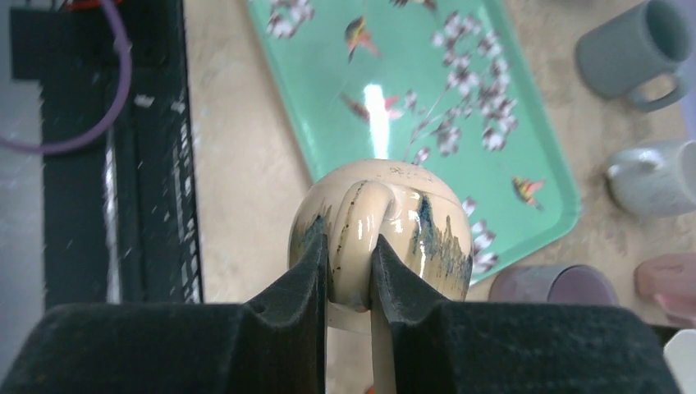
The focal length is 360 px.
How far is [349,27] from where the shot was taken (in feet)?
1.29

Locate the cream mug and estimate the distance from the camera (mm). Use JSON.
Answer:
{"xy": [415, 226], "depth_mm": 153}

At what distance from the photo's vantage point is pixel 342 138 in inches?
14.62

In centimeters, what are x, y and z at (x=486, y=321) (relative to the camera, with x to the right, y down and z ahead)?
(1.2, 1.1, 3.3)

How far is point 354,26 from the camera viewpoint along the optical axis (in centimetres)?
39.4

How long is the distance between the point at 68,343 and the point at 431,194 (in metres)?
0.14

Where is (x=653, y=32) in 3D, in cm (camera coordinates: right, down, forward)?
(38.9, -22.2, 45.8)

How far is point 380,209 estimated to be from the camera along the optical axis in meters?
0.13

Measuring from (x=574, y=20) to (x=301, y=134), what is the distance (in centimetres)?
44.4

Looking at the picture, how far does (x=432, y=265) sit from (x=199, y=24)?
1.107 ft

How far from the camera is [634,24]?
42.4 cm

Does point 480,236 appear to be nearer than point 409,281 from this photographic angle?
No

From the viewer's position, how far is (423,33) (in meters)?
0.42

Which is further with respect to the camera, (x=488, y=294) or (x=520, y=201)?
(x=520, y=201)

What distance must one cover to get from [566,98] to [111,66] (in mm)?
532

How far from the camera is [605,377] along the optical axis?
30 mm

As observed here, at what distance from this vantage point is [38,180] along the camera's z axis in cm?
28.5

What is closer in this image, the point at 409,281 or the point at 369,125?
the point at 409,281
